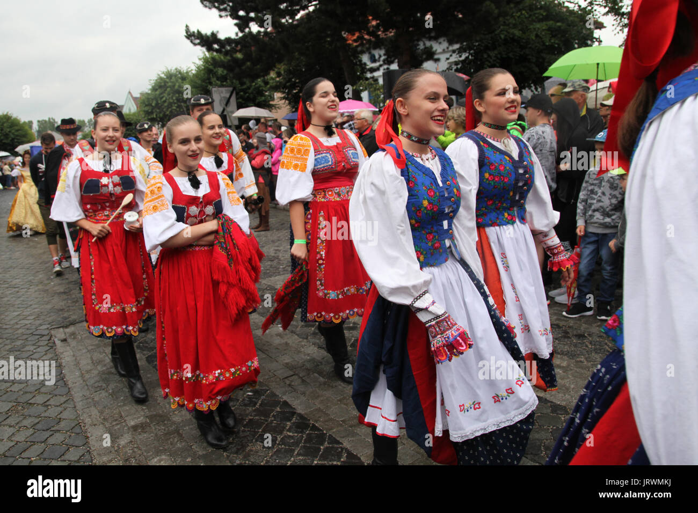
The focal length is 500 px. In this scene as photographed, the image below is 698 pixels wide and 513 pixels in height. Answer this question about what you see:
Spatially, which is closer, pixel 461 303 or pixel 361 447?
pixel 461 303

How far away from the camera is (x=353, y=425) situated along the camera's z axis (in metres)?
3.38

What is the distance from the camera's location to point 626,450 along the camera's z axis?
1.32m

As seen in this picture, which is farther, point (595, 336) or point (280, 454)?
point (595, 336)

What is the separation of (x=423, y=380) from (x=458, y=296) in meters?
0.42

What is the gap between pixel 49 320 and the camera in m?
6.22

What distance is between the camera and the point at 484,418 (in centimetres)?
222

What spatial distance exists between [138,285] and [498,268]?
3021mm

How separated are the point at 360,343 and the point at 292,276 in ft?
5.47

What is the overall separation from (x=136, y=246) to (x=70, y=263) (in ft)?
20.5

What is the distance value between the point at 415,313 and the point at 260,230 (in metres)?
9.30

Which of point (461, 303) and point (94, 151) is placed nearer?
point (461, 303)

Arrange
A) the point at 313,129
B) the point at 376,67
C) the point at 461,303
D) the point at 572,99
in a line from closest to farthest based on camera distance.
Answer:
the point at 461,303 < the point at 313,129 < the point at 572,99 < the point at 376,67

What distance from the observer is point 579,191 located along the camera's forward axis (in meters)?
6.06

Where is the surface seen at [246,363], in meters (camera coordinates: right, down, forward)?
(-0.67, 0.70, 3.28)

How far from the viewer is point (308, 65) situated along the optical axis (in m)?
24.3

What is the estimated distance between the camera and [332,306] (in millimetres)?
3959

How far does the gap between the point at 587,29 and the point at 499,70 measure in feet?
92.1

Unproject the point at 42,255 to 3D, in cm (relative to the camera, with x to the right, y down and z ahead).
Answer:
(-646, -3, 1053)

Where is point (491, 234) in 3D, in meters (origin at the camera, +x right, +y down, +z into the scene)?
(0.87, -0.14, 3.06)

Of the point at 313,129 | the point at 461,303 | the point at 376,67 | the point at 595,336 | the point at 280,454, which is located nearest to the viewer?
the point at 461,303

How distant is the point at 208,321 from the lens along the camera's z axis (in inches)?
126

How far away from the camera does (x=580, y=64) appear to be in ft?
26.0
